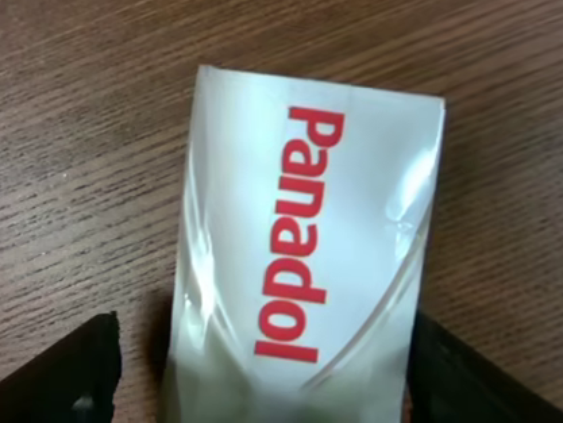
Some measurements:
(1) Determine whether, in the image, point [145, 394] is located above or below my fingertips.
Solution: Below.
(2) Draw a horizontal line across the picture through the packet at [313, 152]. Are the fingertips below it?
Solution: Yes.
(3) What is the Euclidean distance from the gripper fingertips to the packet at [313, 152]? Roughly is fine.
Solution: Approximately 4 centimeters.
